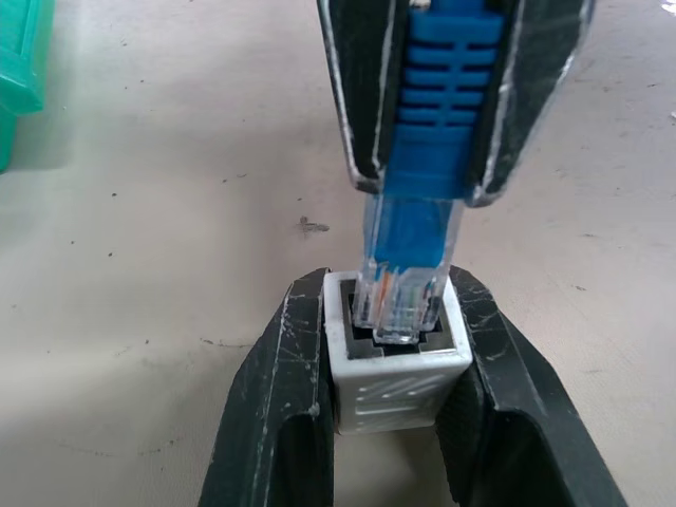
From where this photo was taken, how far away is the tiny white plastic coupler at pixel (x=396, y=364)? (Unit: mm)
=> Estimated at 64 mm.
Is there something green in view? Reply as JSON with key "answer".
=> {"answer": "yes"}
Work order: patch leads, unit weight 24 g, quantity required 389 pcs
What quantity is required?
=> 389 pcs
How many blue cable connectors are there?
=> Just one
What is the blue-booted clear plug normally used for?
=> Connecting network cables
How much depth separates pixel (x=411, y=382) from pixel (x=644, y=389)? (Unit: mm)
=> My estimate is 22 mm.
